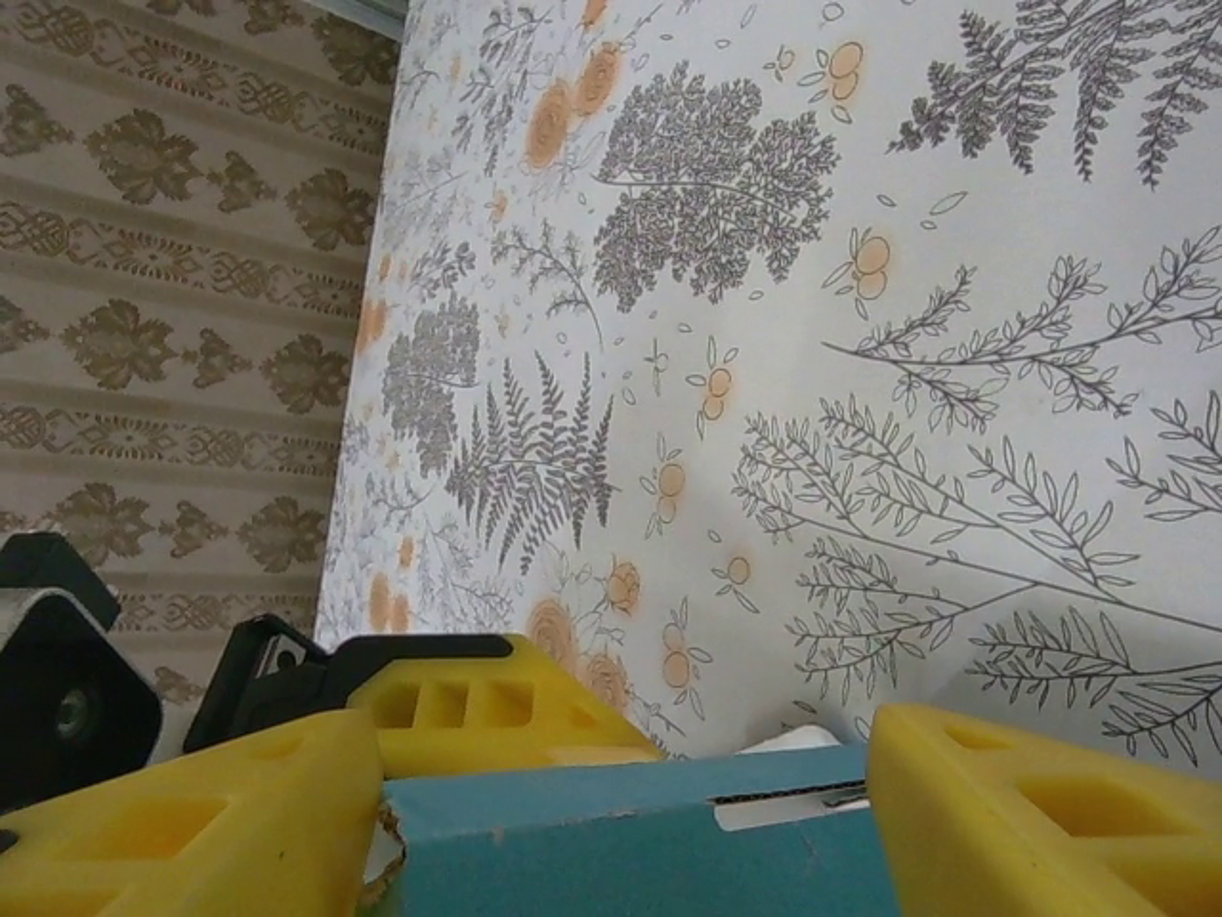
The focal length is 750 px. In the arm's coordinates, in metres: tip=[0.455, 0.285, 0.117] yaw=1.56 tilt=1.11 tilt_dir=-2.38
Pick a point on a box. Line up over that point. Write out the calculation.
Box: pixel (566, 841)
Going straight down, the gripper lands at: (1030, 702)
Error right in the picture ≈ -0.010 m
Error up in the picture ≈ -0.012 m
Picture right, in the arm's axes = (cos(yaw), sin(yaw)) = (cos(1.56), sin(1.56)) = (0.011, 1.000)
Picture up, in the arm's axes = (-sin(yaw), cos(yaw)) = (-1.000, 0.011)
Move = error right × picture right + error up × picture up = -0.010 × (0.011, 1.000) + (-0.012) × (-1.000, 0.011) = (0.012, -0.010) m
Goal = tip + move = (0.455, 0.285) + (0.012, -0.010) = (0.467, 0.275) m
Distance to move = √(0.012² + (-0.010)²) = 0.016 m
Lined up to begin with (within 0.02 m)? 0.016 < 0.02, so yes
